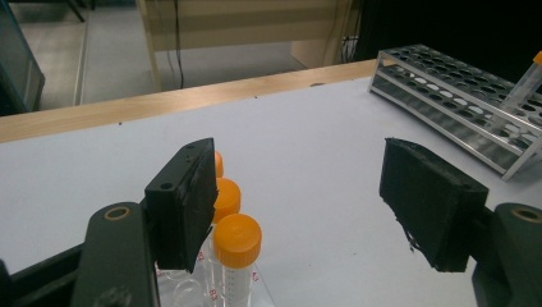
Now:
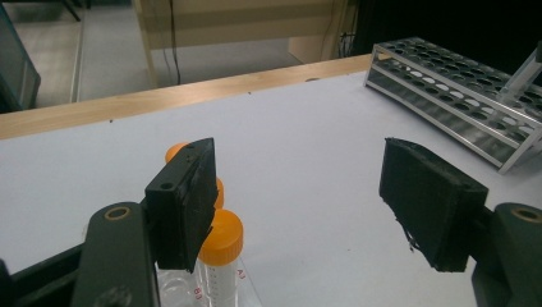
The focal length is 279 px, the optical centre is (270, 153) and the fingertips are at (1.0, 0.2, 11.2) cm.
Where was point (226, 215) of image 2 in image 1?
[244, 219]
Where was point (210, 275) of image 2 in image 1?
[228, 277]
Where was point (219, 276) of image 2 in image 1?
[236, 279]
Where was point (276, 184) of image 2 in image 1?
[284, 188]
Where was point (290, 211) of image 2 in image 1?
[298, 215]
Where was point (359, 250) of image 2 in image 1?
[365, 253]
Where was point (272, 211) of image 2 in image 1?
[281, 215]
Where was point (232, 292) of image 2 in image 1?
[246, 293]
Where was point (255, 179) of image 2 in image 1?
[263, 183]
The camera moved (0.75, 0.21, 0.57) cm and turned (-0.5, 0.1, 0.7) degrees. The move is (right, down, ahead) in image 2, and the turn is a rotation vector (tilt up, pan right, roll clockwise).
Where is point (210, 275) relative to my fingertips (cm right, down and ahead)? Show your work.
In image 1: (228, 277)
Lens distortion: small
Without the rotation = (228, 277) rotated by (0.5, -0.1, -0.7) degrees = (229, 275)
Shift in x = 229 - 210 = 19 px
Pixels from centre = 229 - 270 = -41 px
Depth = (focal length · move right - pixels from centre · move ahead) / shift = (279 · 0.75 - (-41) · 0.57) / 19 = (209.25 - (-23.37)) / 19 = 232.62 / 19 = 12.2 cm
Right of the camera = (x - centre x) · depth / focal length = (210 - 270) · 12.2 / 279 = -2.6 cm
Down from the camera = (y - centre y) · depth / focal length = (275 - 153) · 12.2 / 279 = 5.3 cm
From the fingertips = (right, down, depth) - fingertips = (-2.6, 5.3, 12.2) - (1.0, 0.2, 11.2) = (-3.6, 5.1, 1.0) cm
Would closing now pinch that exact spot? no
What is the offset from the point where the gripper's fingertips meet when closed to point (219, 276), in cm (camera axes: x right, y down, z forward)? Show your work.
In image 1: (236, 279)
Lens distortion: small
Without the rotation = (236, 279) rotated by (0.5, -0.1, -0.7) degrees = (237, 277)
Shift in x = 237 - 219 = 18 px
Pixels from centre = 237 - 270 = -33 px
Depth = (focal length · move right - pixels from centre · move ahead) / shift = (279 · 0.75 - (-33) · 0.57) / 18 = (209.25 - (-18.81)) / 18 = 228.06 / 18 = 12.7 cm
Right of the camera = (x - centre x) · depth / focal length = (219 - 270) · 12.7 / 279 = -2.3 cm
Down from the camera = (y - centre y) · depth / focal length = (276 - 153) · 12.7 / 279 = 5.6 cm
From the fingertips = (right, down, depth) - fingertips = (-2.3, 5.6, 12.7) - (1.0, 0.2, 11.2) = (-3.3, 5.4, 1.5) cm
Would closing now pinch that exact spot? no
